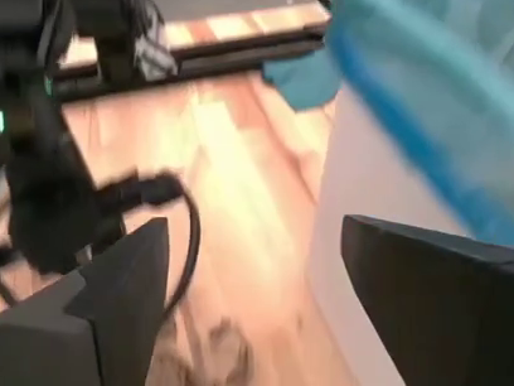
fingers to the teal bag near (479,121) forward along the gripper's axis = 3.3 cm
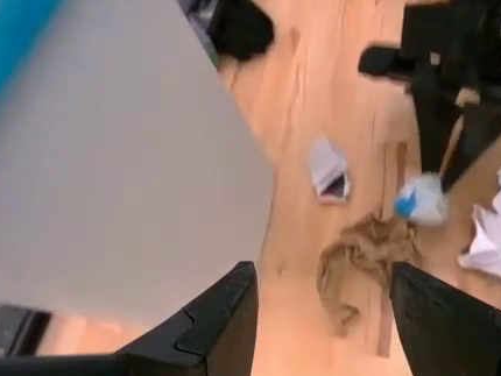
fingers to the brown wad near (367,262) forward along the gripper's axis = 19.0 cm
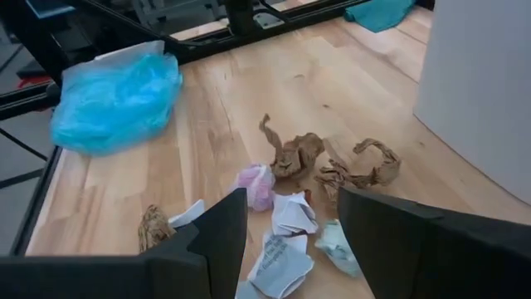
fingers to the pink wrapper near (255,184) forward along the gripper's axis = 15.1 cm
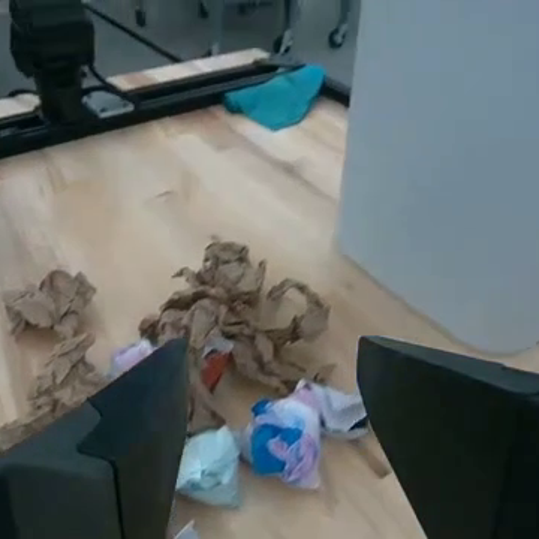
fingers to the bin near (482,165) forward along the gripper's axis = 19.9 cm
